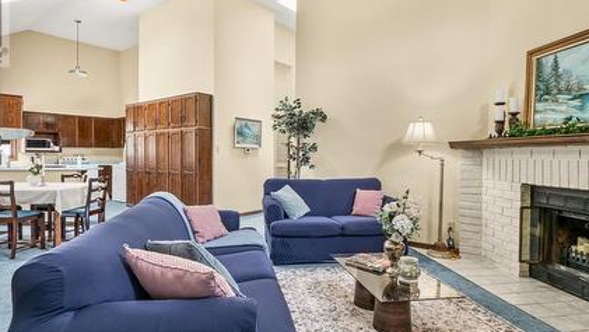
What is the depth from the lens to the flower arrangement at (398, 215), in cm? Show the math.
Edges: (388, 201), (410, 240)
Physical size across the view ≈ 30.5 cm
Size in the image = √((410 − 388)² + (240 − 201)²) = 45 px
Focal length ≈ 370 px
Depth = focal length × physical size / size in the image = 370 × 30.5 / 45 = 250.8 cm
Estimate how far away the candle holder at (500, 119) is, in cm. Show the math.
Edges: (499, 101), (499, 136)
Physical size across the view ≈ 36.5 cm
Size in the image = 136 − 101 = 35 px
Depth = focal length × physical size / size in the image = 370 × 36.5 / 35 = 385.9 cm
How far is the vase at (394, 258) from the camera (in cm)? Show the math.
Edges: (399, 241), (390, 276)
Physical size across the view ≈ 24.8 cm
Size in the image = √((399 − 390)² + (276 − 241)²) = 36 px
Depth = focal length × physical size / size in the image = 370 × 24.8 / 36 = 254.9 cm
